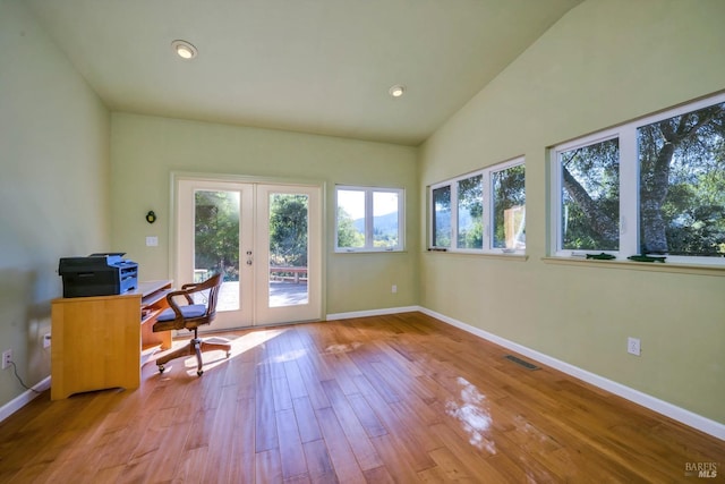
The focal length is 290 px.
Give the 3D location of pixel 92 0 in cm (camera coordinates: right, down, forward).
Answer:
(-200, -179, 212)

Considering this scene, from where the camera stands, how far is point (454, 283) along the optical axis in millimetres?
3951

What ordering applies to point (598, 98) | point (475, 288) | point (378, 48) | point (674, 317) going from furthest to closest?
point (475, 288)
point (378, 48)
point (598, 98)
point (674, 317)

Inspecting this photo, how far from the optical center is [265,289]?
393cm

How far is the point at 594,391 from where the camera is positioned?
7.41 ft

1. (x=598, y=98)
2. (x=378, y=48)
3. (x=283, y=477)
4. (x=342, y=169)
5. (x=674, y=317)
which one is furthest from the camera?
(x=342, y=169)

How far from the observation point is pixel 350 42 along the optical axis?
268 centimetres

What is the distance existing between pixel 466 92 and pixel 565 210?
1.83 meters

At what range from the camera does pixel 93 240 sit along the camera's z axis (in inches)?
117

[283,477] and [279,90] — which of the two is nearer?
[283,477]

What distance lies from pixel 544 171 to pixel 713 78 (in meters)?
1.12

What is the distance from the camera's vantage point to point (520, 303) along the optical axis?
3.01 m

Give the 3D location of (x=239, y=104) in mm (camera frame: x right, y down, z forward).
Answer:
(-1445, -1611, 3369)

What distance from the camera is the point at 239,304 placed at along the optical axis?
3.83 m

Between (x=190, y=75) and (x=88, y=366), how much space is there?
2747 millimetres

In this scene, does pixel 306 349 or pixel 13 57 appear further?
pixel 306 349

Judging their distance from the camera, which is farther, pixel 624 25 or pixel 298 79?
pixel 298 79

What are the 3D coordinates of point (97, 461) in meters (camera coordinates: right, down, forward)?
(-1.43, 1.18, 1.54)

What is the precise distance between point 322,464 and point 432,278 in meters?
3.23

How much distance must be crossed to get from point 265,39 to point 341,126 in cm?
153

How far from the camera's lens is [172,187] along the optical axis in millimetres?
3494

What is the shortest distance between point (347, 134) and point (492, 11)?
7.29ft

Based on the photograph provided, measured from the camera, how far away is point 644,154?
7.04 feet
